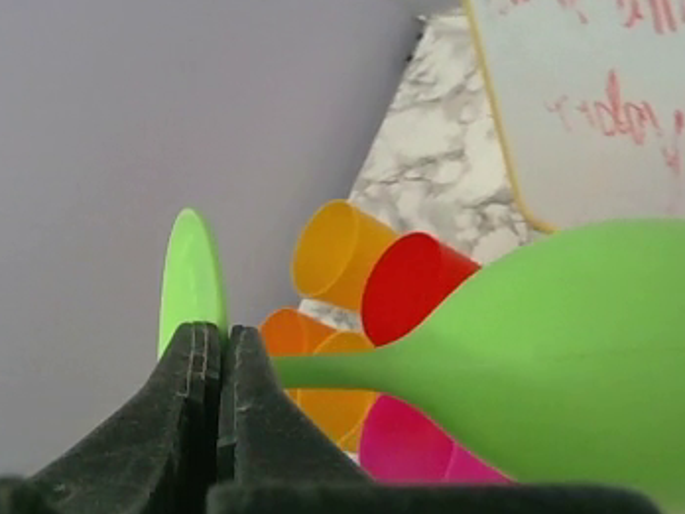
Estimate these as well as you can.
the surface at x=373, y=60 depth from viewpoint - 0.984 m
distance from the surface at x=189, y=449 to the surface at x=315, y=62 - 0.896 m
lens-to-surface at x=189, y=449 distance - 0.085 m
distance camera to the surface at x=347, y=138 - 0.985 m
